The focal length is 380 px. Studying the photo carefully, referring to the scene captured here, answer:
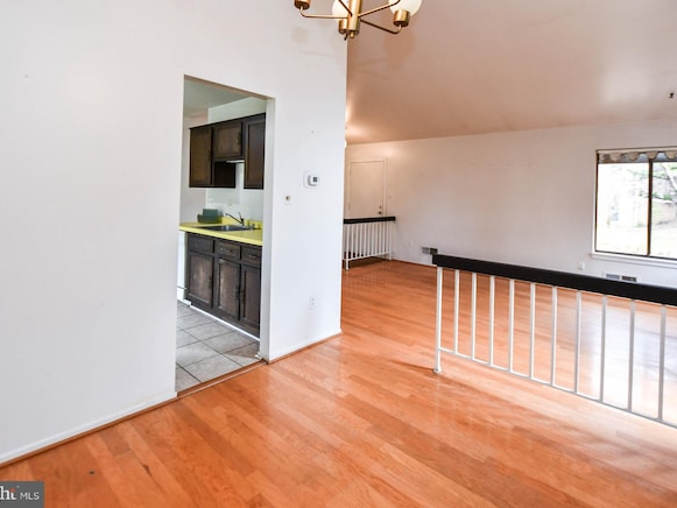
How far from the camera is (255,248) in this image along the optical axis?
3.28m

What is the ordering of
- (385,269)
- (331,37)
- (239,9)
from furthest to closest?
1. (385,269)
2. (331,37)
3. (239,9)

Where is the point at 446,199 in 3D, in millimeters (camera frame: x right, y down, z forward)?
(2057, -1031, 7265)

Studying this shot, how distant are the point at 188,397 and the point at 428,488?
1.57 metres

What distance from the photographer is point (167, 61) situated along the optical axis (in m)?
2.23

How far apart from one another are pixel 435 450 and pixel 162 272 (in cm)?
187

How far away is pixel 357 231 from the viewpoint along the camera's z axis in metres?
7.45

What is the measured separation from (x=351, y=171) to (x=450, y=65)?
430 centimetres

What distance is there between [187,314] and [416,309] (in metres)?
2.64

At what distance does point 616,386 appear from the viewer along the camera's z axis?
2.76 meters

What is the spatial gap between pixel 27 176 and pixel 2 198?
0.47 ft

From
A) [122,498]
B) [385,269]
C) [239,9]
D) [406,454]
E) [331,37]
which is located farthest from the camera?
[385,269]

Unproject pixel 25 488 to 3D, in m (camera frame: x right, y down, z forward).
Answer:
(-1.39, 1.04, 1.68)

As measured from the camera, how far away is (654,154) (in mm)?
5208

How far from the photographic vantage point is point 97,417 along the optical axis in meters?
2.11

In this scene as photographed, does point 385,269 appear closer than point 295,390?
No

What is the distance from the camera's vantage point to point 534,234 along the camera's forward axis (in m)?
6.24

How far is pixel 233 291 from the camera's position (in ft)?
11.8

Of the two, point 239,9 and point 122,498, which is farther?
point 239,9

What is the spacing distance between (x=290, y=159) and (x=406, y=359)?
1.88 metres

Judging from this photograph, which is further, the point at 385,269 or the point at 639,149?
the point at 385,269

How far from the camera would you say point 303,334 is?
10.8 ft

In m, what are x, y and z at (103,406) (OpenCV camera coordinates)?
(-1.33, 0.86, 2.13)
